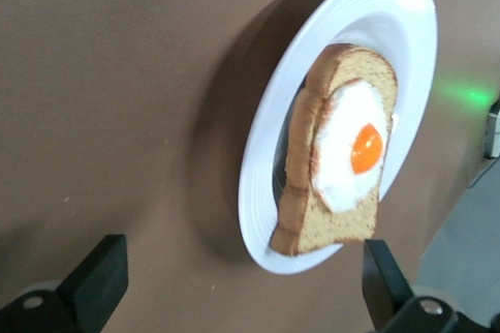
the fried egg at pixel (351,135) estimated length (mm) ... 89
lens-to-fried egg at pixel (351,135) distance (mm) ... 255
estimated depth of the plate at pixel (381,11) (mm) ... 254
